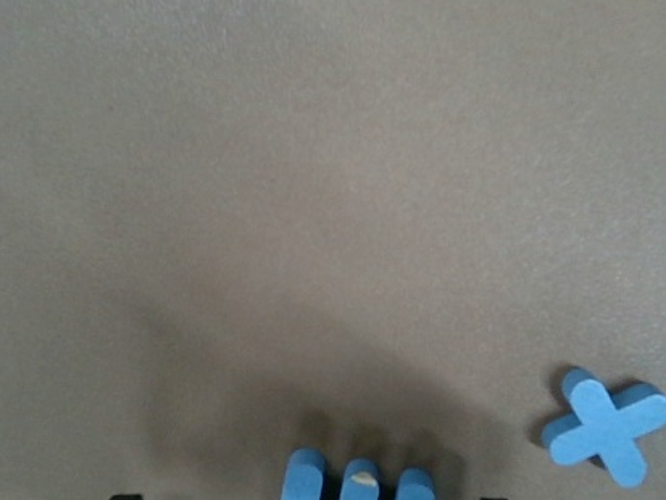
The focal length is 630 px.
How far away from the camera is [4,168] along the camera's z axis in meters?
0.144

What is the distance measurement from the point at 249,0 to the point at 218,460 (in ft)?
0.347

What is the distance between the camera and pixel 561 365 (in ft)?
0.470

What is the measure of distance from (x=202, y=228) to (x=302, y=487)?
0.210 ft

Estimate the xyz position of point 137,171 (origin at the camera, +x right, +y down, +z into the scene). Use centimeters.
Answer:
(-4.4, -1.7, 14.3)

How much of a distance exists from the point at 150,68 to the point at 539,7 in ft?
0.275

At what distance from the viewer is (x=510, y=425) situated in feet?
0.479

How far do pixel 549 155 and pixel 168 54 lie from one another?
8.5 centimetres

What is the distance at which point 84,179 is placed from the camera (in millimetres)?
144

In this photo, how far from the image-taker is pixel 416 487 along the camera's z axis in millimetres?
139

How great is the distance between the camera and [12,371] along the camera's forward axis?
151 millimetres

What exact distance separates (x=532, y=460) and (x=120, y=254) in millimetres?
110

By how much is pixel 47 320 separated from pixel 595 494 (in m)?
0.139

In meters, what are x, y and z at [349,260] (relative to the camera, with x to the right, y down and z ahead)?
(0.004, 0.003, 0.143)

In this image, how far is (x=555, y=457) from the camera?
0.457ft

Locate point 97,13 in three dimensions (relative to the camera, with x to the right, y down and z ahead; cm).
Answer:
(-5.0, -5.0, 13.9)

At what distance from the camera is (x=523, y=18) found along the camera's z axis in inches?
5.28

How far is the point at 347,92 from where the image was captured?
138 millimetres
